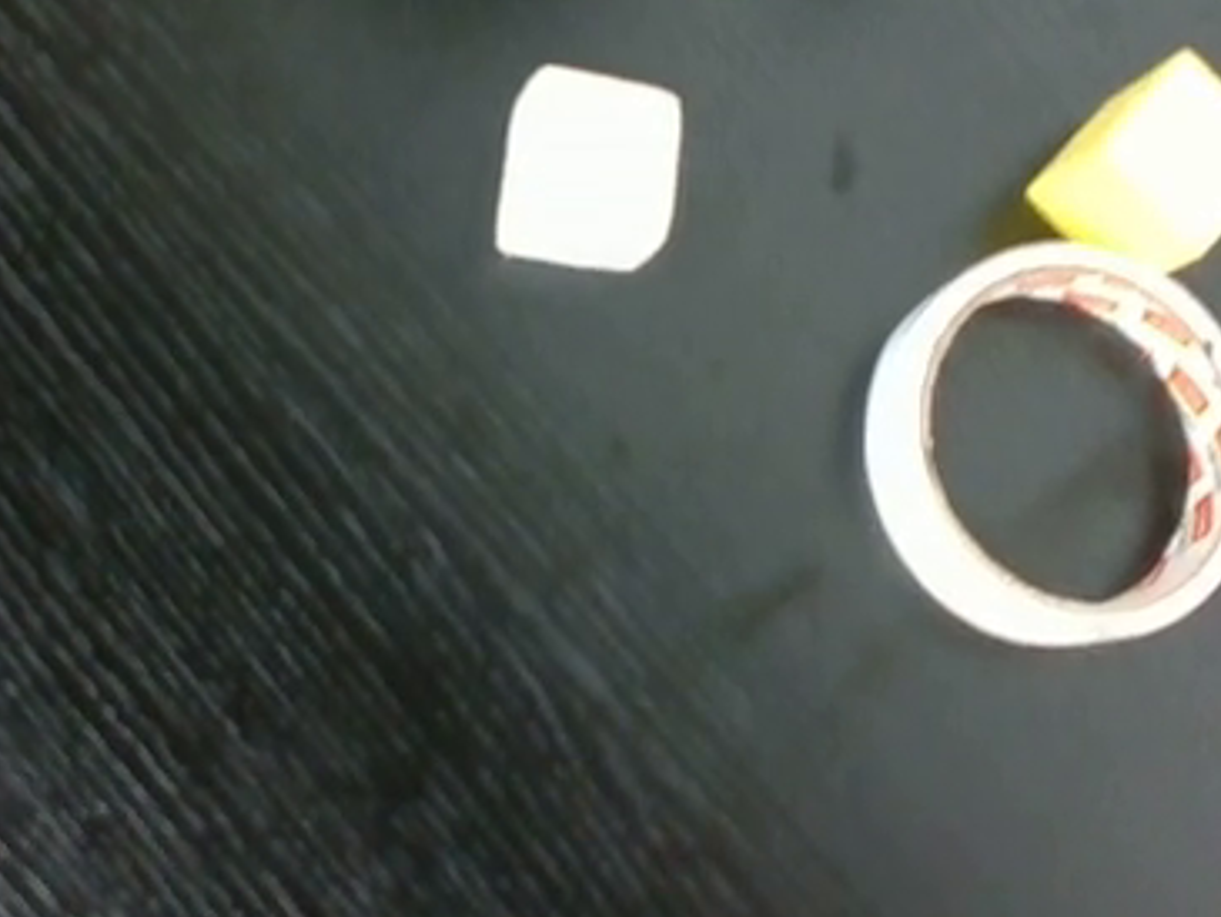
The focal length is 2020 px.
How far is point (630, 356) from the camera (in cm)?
45.6
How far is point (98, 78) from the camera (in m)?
0.434
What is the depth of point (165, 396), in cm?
42.5
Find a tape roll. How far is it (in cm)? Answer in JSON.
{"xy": [1129, 299], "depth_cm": 48.1}
